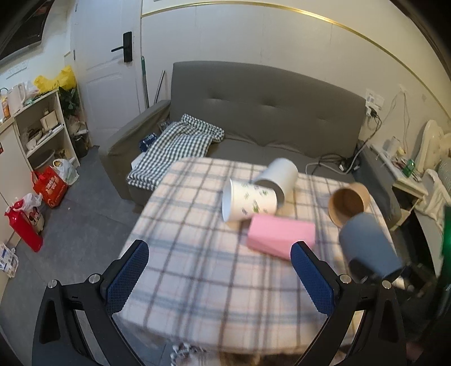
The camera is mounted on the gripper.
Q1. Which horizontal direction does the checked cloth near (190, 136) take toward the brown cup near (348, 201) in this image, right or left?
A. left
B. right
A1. B

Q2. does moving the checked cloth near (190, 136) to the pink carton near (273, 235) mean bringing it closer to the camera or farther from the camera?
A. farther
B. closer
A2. B

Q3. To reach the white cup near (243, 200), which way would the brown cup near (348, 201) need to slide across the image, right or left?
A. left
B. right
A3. A

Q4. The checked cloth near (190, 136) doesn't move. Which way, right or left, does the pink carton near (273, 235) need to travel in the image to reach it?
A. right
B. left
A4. B

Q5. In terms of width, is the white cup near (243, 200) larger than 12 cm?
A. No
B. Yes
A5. A

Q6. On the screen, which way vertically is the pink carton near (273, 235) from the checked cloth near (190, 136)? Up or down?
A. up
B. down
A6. B

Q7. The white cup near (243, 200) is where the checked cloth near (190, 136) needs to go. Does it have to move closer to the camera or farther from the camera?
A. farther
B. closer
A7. B

